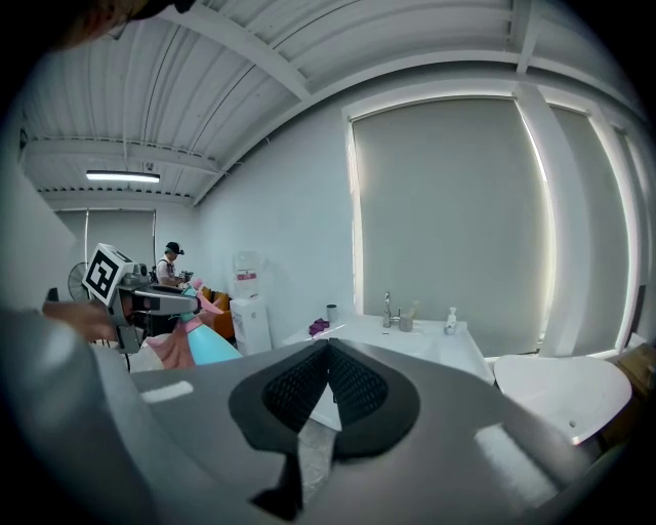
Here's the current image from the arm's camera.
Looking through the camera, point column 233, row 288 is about 216 centimeters away.
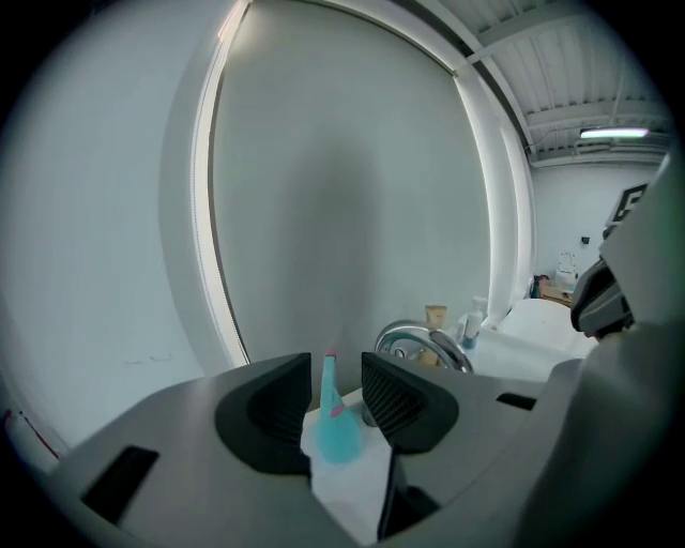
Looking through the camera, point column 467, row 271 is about 69 centimeters away.
